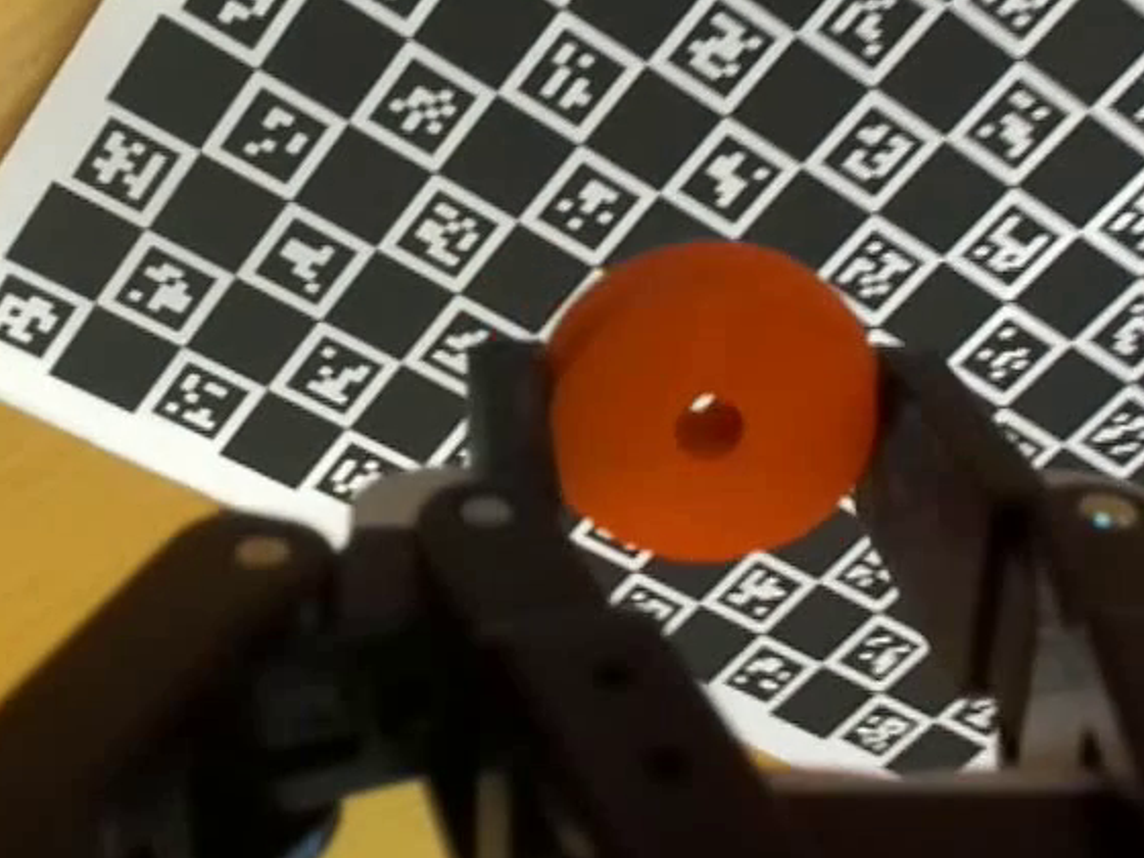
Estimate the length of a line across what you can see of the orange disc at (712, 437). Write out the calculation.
True size ≈ 3.6 cm
Edges: (712, 242), (712, 560)
Size in the image = 560 − 242 = 318 px
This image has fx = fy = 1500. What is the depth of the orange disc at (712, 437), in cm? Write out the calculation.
Depth = focal length × true size / size in the image = 1500 × 3.6 / 318 = 17.0 cm
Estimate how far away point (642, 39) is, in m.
0.275
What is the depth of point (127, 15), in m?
0.264
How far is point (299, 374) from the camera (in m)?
0.307
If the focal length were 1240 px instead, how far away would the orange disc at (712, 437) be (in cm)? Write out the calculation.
Depth = focal length × true size / size in the image = 1240 × 3.6 / 318 = 14.0 cm
